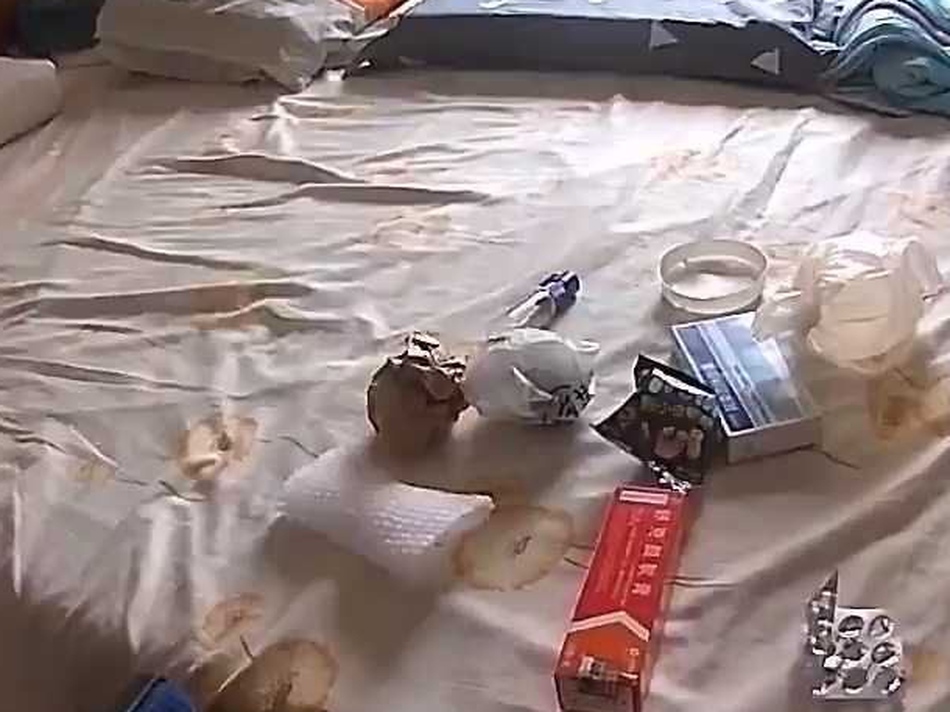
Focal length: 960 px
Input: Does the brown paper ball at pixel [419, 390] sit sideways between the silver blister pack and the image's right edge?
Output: no
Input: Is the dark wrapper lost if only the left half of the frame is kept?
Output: yes
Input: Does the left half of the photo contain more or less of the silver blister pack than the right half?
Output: less
